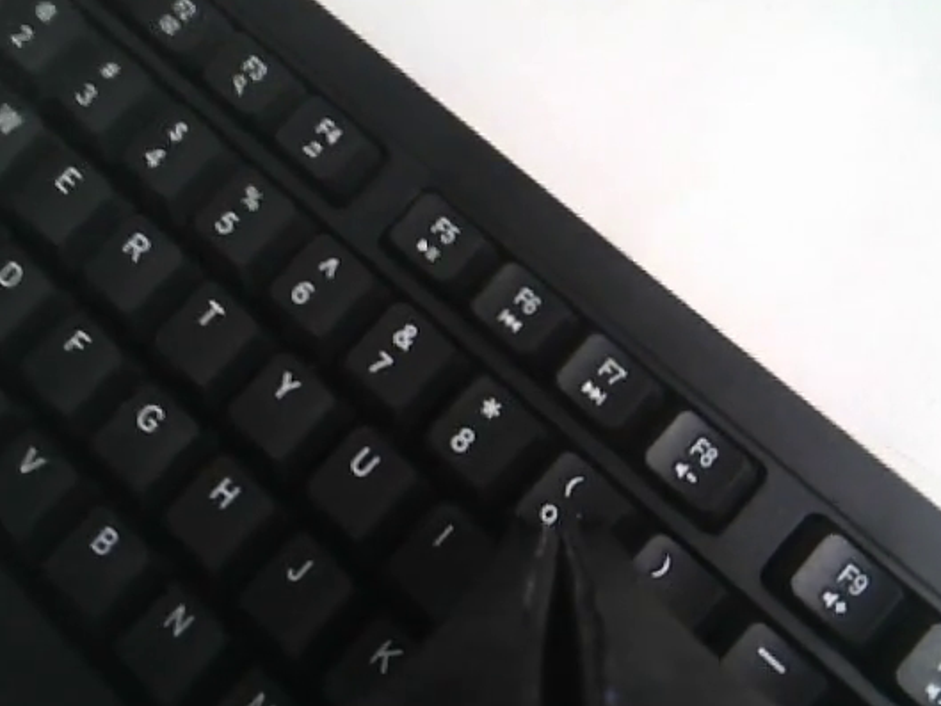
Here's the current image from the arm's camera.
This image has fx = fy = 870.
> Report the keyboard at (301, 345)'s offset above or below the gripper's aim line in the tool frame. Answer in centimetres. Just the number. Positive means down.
-2.7
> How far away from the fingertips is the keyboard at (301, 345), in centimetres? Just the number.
6.6
